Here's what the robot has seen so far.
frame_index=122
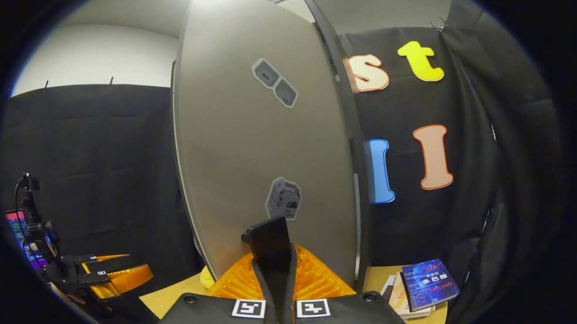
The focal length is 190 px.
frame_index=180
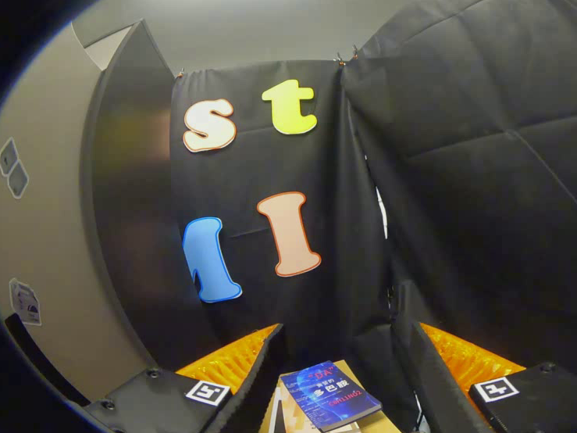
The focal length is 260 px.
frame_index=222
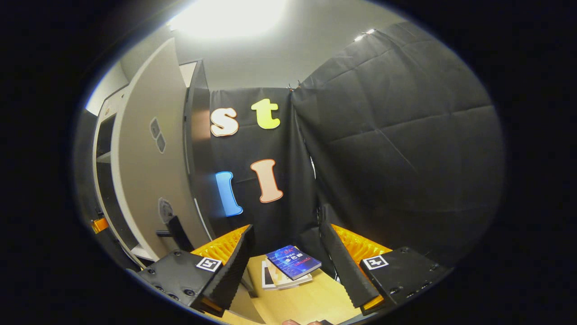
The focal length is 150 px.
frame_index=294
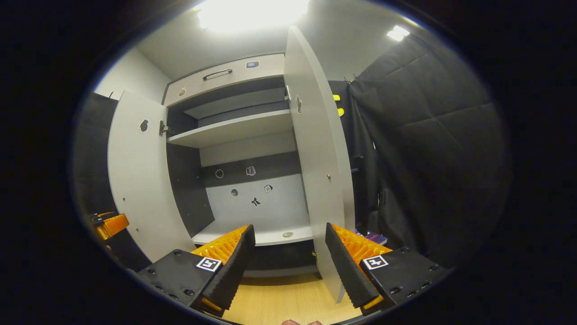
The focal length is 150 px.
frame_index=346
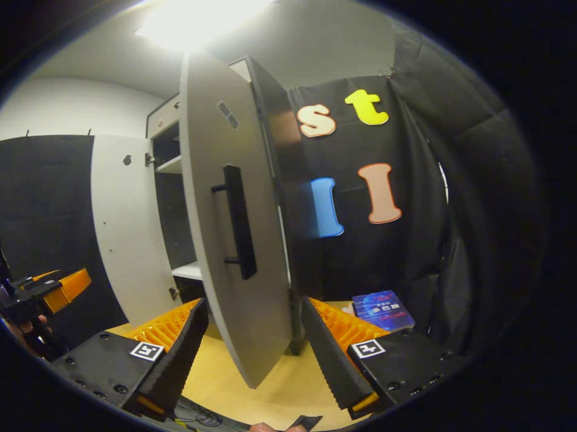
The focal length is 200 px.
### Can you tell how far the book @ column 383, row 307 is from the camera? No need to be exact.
526 millimetres from the camera.

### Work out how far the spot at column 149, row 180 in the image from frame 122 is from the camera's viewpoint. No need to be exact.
I'd estimate 1011 millimetres.

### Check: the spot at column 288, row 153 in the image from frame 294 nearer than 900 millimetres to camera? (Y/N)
Y

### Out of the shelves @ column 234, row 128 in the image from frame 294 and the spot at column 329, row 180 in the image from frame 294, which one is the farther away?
It's the shelves @ column 234, row 128 in the image from frame 294.

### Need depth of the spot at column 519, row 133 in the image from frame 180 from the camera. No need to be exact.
Roughly 261 millimetres from the viewpoint.

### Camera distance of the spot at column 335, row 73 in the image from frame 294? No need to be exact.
About 1071 millimetres.

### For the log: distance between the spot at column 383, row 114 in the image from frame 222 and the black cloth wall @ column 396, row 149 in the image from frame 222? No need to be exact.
About 163 millimetres.

